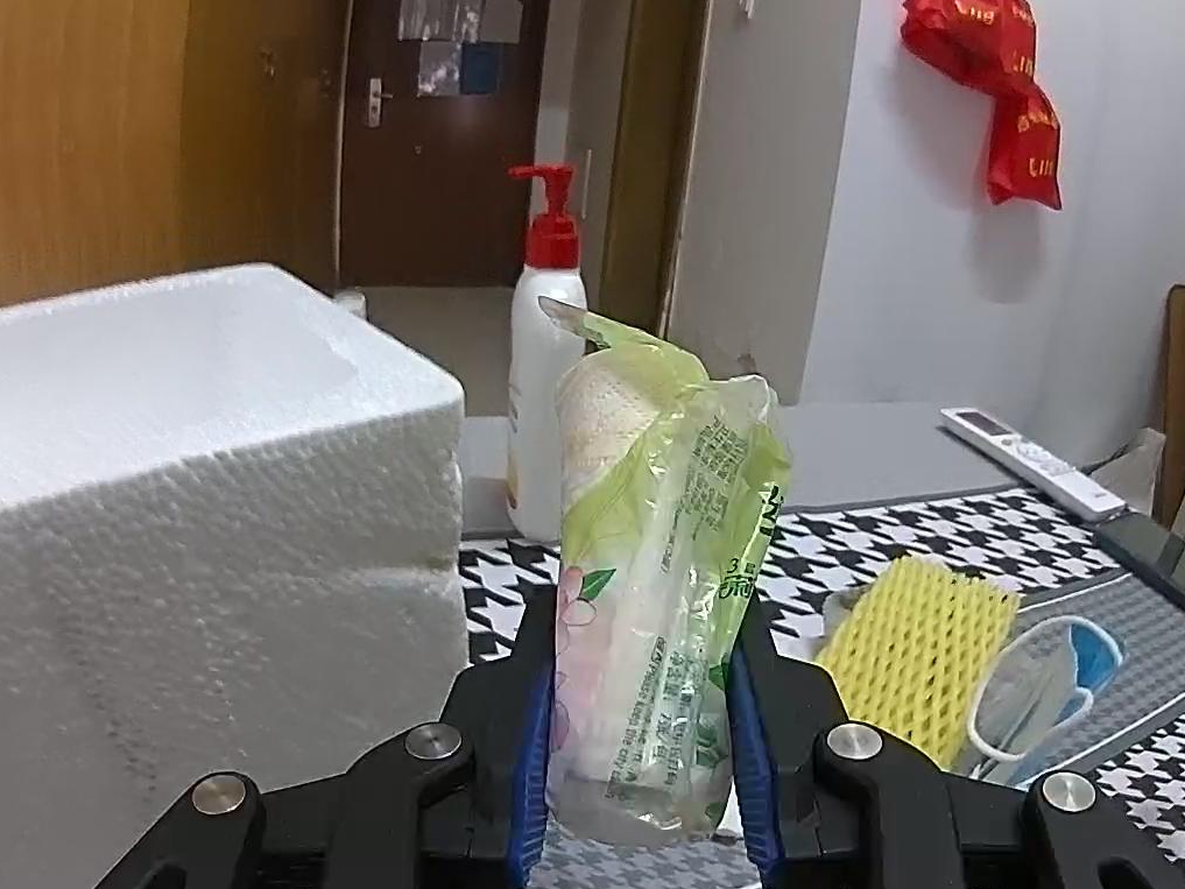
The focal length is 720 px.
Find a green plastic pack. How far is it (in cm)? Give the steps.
Pixel: (658, 541)
Opposite edges: (561, 572), (757, 571)
Span in pixels = √((757 − 561)² + (572 − 571)²) = 196 px
Physical span ≈ 2.9 cm
Depth = focal length × physical span ÷ span in pixels = 720 × 2.9 ÷ 196 = 10.7 cm
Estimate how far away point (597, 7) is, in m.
3.050
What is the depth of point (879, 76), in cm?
127.3
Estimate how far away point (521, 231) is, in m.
3.799
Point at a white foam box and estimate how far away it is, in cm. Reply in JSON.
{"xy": [112, 516], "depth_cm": 10.8}
